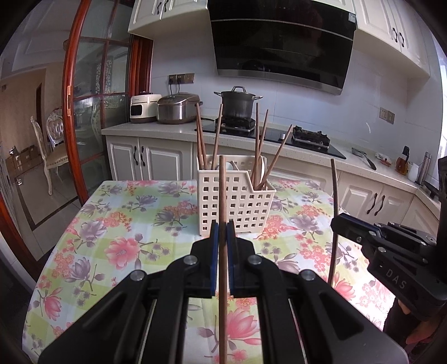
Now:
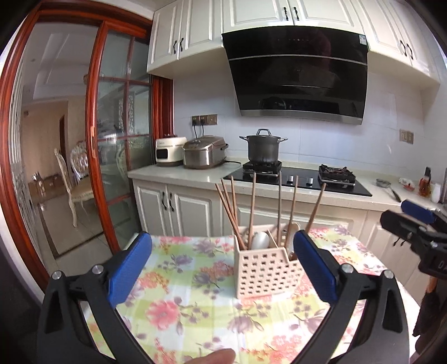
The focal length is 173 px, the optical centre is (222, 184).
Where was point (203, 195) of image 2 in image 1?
[174, 147]
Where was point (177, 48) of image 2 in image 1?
[160, 9]
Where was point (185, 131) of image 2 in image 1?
[161, 89]
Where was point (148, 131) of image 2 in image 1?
[124, 90]
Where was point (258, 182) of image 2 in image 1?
[229, 134]
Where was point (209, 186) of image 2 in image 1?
[181, 137]
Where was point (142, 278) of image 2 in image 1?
[106, 218]
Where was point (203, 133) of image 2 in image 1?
[179, 91]
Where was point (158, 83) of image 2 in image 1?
[138, 43]
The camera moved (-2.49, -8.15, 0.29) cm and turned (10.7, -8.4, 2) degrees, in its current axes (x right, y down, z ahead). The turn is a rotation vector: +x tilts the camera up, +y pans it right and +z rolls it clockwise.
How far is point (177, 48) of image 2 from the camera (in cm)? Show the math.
Match in image 1: (160, 9)
Lens distortion: too large to triangulate
Estimated depth ~ 96.4 cm
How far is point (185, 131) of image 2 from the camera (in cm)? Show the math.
Match in image 1: (161, 89)
Lens distortion: too large to triangulate
Estimated depth ~ 155.7 cm
